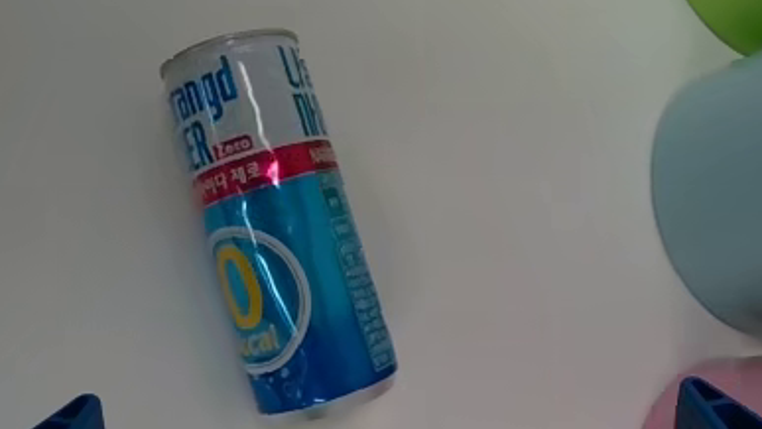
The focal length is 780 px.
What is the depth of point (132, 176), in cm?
28.9
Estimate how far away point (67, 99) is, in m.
0.28
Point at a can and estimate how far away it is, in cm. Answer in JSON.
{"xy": [278, 223], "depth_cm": 25.9}
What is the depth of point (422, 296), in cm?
33.3
